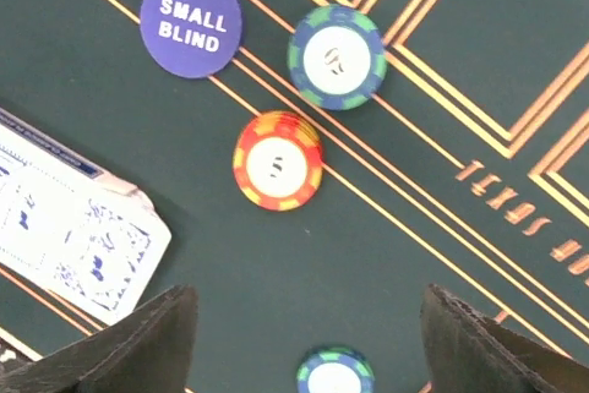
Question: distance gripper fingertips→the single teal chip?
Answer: 145 mm

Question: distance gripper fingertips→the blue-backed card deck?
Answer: 176 mm

